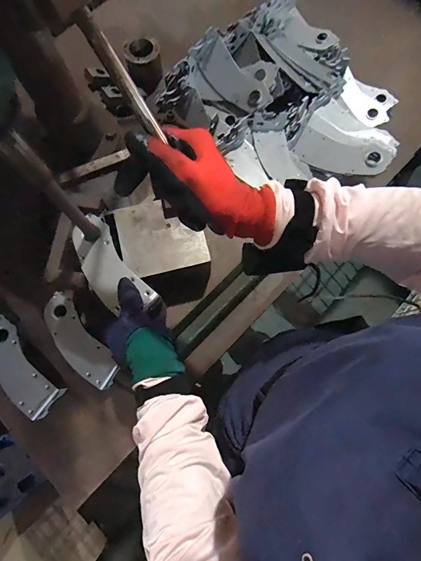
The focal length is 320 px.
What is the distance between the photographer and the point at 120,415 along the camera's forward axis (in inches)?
21.96

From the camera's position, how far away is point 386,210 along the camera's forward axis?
28.7cm

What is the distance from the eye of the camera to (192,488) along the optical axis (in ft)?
1.066

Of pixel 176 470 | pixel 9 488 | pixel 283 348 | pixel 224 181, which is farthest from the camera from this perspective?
pixel 9 488

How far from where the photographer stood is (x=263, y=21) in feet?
2.124

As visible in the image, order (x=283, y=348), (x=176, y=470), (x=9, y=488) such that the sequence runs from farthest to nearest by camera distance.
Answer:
(x=9, y=488)
(x=283, y=348)
(x=176, y=470)

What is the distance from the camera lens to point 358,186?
0.979ft

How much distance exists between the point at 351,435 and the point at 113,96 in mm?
721

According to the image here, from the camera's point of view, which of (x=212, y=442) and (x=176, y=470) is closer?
(x=176, y=470)

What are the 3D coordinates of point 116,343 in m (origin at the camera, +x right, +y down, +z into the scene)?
(-0.122, 0.082, 0.416)

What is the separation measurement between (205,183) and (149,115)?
7.0cm

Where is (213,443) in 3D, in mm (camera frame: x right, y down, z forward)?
(3, 189, 374)

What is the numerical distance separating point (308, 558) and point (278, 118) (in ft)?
2.068

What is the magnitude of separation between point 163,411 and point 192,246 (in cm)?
23.6

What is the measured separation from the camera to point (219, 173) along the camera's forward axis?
0.274 meters

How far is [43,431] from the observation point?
544 mm

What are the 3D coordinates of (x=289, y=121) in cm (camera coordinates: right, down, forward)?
(15.1, -30.3, 61.3)

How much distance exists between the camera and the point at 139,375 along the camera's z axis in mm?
391

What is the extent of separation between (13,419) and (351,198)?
2.048 feet

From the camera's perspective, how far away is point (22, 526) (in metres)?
0.818

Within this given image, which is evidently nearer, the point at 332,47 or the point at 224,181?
the point at 224,181

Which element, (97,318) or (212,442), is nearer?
(212,442)

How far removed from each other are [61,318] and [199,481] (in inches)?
14.42
